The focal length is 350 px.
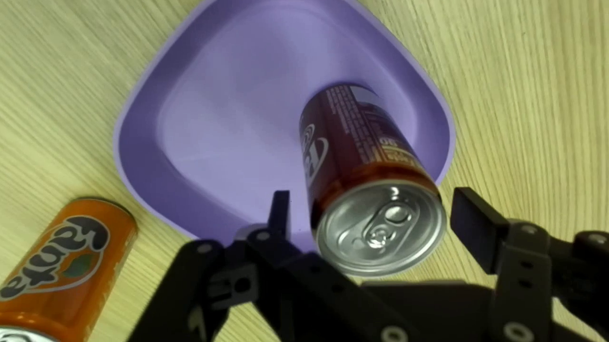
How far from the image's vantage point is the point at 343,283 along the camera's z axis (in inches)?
3.37

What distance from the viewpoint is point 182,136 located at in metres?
0.232

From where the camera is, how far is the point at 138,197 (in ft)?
0.727

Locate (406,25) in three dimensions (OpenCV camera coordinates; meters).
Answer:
(0.057, -0.082, 0.202)

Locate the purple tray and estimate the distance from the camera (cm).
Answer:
(223, 104), 22.1 cm

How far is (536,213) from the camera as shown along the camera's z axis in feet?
0.963

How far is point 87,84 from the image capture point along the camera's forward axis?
21.1 centimetres

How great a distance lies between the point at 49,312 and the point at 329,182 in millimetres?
170

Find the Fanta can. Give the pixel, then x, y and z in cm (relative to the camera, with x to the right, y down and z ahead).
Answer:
[62,266], at (-14.6, 5.9, 20.7)

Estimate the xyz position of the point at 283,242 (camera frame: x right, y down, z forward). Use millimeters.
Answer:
(-8, 24, 111)

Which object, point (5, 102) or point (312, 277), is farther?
point (5, 102)

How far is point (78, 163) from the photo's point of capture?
0.242 meters

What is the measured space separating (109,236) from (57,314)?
61 millimetres

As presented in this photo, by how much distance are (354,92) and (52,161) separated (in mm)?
211

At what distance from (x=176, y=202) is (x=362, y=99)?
0.146m

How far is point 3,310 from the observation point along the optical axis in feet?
0.590

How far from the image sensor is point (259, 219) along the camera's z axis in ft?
0.908

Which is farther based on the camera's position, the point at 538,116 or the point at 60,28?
the point at 538,116
